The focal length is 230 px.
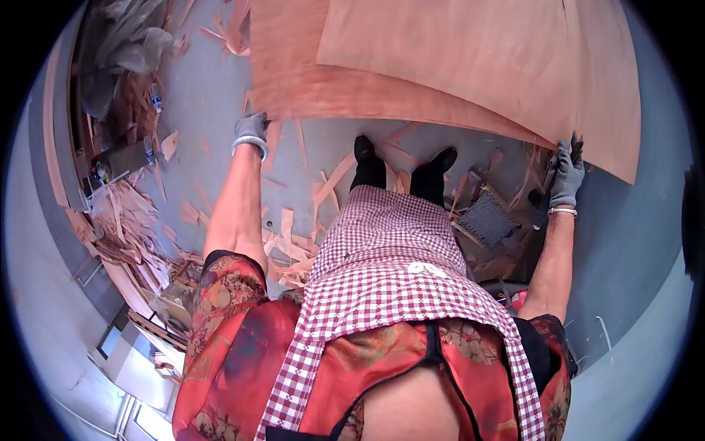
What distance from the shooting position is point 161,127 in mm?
1066

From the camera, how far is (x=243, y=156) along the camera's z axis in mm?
336

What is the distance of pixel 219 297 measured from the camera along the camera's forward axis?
0.186 metres

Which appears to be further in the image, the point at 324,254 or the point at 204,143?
the point at 204,143

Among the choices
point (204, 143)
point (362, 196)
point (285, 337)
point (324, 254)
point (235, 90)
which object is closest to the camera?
point (285, 337)

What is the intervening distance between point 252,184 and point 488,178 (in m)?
1.142

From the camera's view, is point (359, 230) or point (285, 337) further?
point (359, 230)

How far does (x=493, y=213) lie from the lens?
90.9 cm

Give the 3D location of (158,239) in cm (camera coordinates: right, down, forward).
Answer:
(-209.1, 17.5, 174.1)

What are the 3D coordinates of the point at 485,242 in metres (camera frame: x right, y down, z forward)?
(0.659, 0.100, 1.005)

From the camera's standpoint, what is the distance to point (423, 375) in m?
0.152

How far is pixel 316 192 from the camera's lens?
1.198 m

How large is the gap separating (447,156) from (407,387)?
1.030 metres

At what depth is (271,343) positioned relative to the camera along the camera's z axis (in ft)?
0.504

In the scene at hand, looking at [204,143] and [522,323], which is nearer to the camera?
[522,323]

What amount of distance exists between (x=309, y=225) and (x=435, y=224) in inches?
33.96

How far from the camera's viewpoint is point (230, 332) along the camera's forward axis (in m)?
0.135

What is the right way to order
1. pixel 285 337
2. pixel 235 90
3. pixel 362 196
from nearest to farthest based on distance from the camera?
pixel 285 337, pixel 362 196, pixel 235 90

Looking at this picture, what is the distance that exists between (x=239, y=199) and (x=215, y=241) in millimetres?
75

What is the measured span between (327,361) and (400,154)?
3.428 ft

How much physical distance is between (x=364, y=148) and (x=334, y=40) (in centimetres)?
67.9

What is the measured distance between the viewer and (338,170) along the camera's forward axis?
1.129m

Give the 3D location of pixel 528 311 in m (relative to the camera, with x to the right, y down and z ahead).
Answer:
(0.277, 0.142, 0.262)
